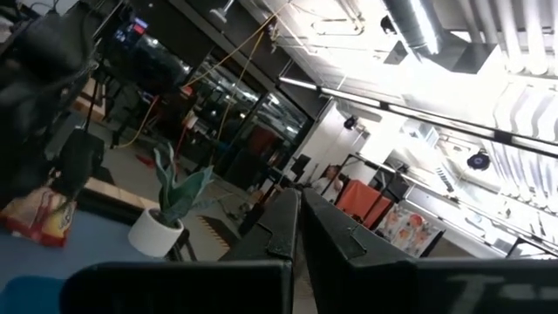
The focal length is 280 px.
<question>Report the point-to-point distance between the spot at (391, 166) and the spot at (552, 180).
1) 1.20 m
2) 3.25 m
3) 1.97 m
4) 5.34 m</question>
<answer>3)</answer>
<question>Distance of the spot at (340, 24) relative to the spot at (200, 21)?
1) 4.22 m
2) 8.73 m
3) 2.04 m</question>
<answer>3)</answer>
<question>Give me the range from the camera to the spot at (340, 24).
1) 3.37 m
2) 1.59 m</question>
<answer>1)</answer>
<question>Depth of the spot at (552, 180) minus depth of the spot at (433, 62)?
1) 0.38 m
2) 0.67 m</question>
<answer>2)</answer>
